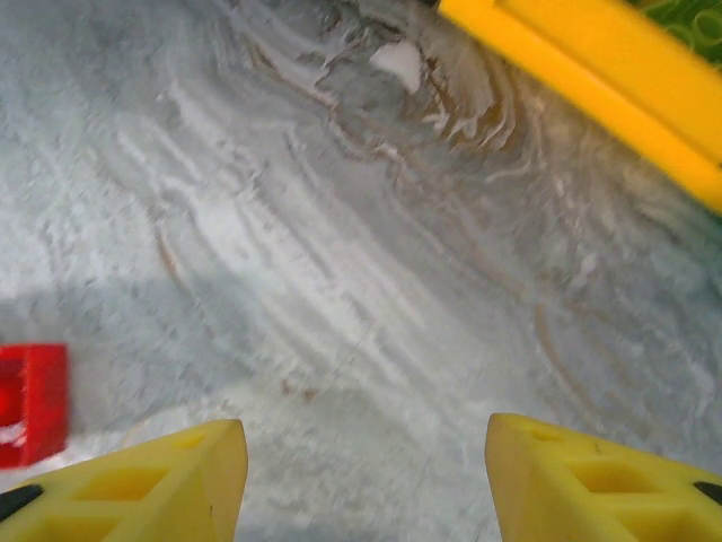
### What distance is the point at (147,372) from the camera at? Round it.
roughly 14 centimeters

### I need to know: is the point at (643,499) nearer the camera than the point at (415,73) is? (Y/N)
Y

### How far does the point at (11,229) lie from the point of view of this shot? Round it.
roughly 14 centimeters

